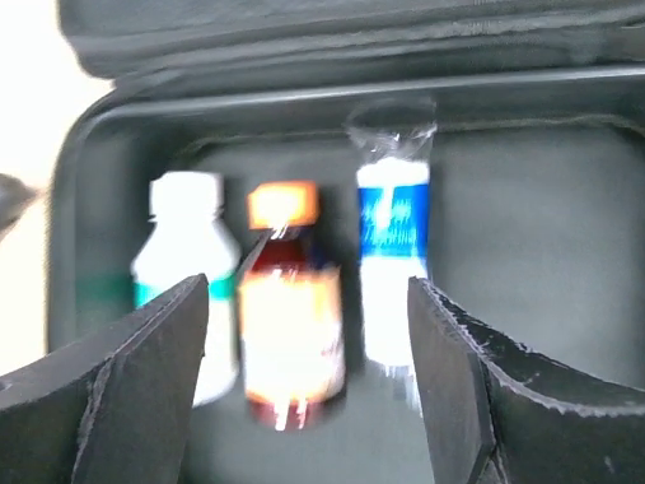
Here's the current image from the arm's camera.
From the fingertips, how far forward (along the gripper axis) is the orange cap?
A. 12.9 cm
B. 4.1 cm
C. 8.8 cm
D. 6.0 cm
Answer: D
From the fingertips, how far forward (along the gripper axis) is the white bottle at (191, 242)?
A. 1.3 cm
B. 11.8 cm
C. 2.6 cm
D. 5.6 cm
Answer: D
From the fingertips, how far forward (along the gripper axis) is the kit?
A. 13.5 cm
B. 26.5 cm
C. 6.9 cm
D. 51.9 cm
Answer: C
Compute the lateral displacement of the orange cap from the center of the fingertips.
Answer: 1.5 cm left.
